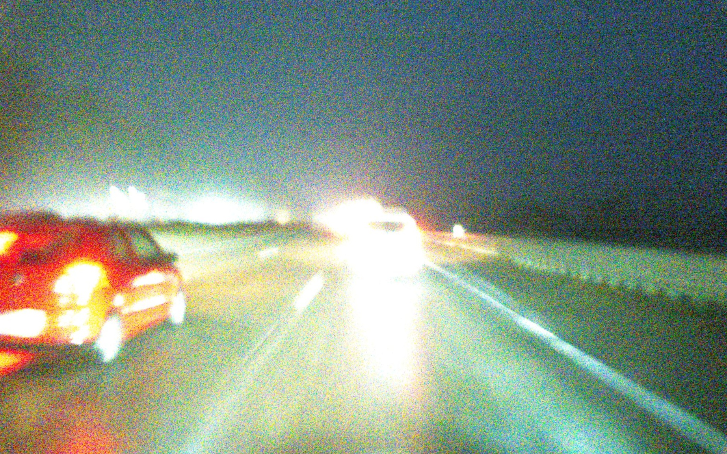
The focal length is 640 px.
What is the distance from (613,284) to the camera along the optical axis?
50.2ft

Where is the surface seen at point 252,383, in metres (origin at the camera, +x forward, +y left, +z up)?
(6.18, 1.07, -1.45)

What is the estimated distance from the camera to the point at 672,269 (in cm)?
1231

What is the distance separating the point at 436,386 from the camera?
6.18 metres

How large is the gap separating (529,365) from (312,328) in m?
3.50

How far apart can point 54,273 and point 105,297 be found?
3.25 ft

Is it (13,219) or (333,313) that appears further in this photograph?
(333,313)

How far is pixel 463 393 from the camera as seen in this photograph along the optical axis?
19.6 ft

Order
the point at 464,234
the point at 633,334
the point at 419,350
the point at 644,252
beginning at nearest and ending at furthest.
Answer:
the point at 419,350 < the point at 633,334 < the point at 644,252 < the point at 464,234

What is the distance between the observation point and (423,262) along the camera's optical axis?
15.8 metres

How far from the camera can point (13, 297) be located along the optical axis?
4.95m

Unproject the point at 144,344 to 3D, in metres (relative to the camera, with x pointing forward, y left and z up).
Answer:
(7.72, 2.64, -1.35)

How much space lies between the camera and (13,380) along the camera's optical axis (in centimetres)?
495

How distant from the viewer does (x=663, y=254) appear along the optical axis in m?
12.9

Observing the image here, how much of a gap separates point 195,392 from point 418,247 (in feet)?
34.3

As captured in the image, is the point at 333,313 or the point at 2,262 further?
the point at 333,313

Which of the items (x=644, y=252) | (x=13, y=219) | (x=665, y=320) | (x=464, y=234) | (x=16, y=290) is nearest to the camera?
(x=16, y=290)

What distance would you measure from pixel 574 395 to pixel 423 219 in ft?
33.6

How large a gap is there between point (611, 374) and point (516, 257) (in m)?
18.8

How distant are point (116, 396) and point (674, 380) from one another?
5.48m

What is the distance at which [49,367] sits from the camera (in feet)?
17.6

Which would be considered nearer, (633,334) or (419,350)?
(419,350)

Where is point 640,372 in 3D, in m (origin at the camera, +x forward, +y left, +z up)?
(6.90, -3.01, -1.51)
